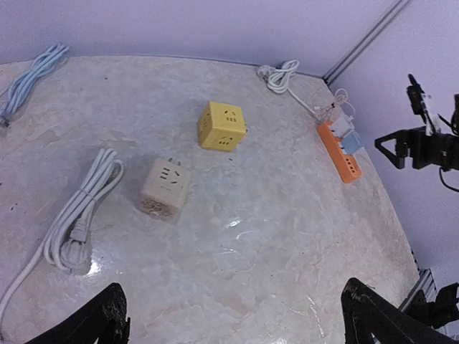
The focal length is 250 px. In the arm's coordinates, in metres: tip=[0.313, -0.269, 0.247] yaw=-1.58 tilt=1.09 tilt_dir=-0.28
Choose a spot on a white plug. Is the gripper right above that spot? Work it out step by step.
White plug: at (163, 193)
Spot straight below the gripper: (147, 307)
Error right in the image ≈ -0.003 m
Error up in the image ≈ 0.131 m
Image right, in the arm's axes = (cos(yaw), sin(yaw)) = (cos(-1.58), sin(-1.58)) = (-0.009, -1.000)
Image up, in the arm's axes = (-sin(yaw), cos(yaw)) = (1.000, -0.009)
Move = error right × image right + error up × image up = -0.003 × (-0.009, -1.000) + 0.131 × (1.000, -0.009) = (0.131, 0.002) m
Goal = tip + move = (0.313, -0.269) + (0.131, 0.002) = (0.444, -0.267) m
Distance to move = √(0.131² + 0.002²) = 0.131 m
Lined up (within 0.02 m)? 0.131 ≥ 0.02, so no
